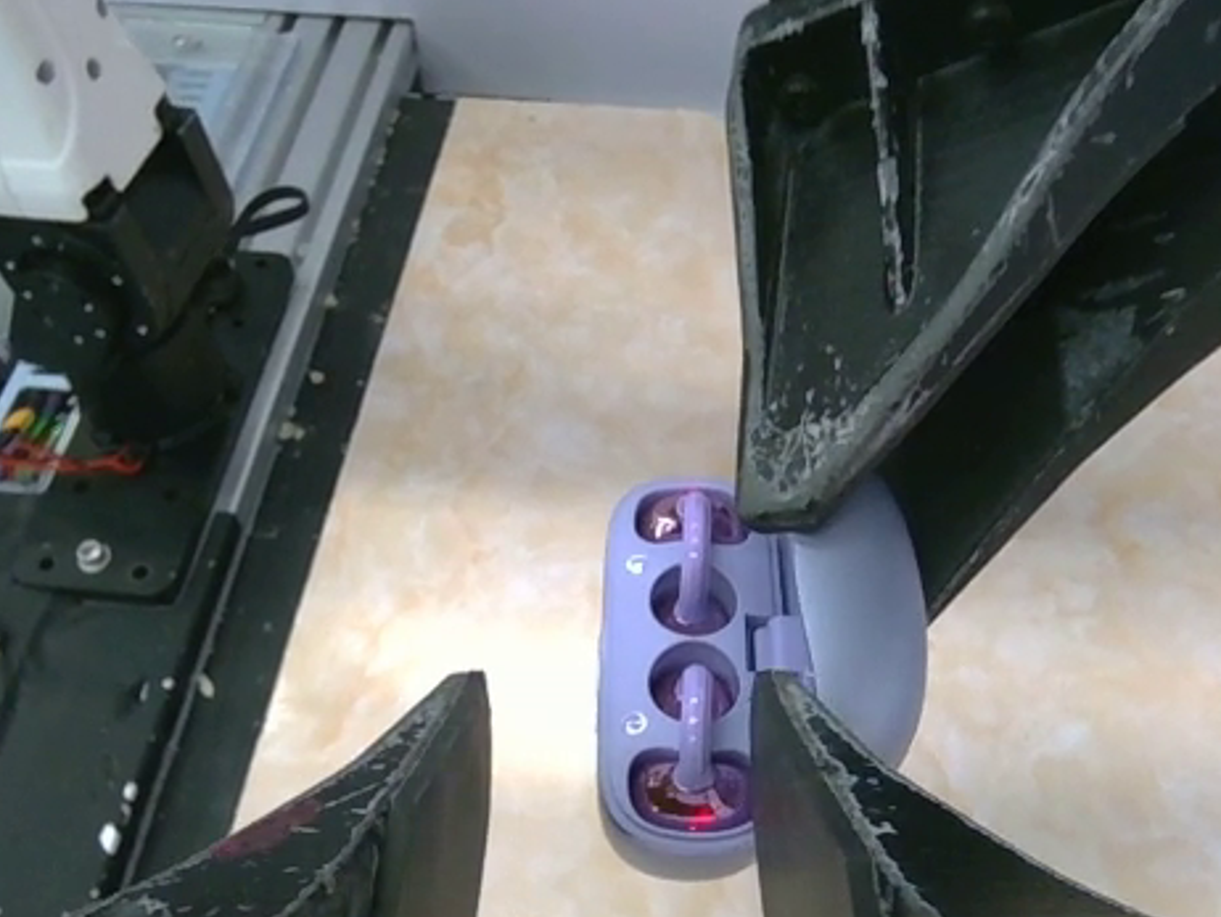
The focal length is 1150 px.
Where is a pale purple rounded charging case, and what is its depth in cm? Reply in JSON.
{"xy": [733, 603], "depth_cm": 16.4}
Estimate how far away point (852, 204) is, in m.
0.171
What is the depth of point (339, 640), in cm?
46.3
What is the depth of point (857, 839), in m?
0.091
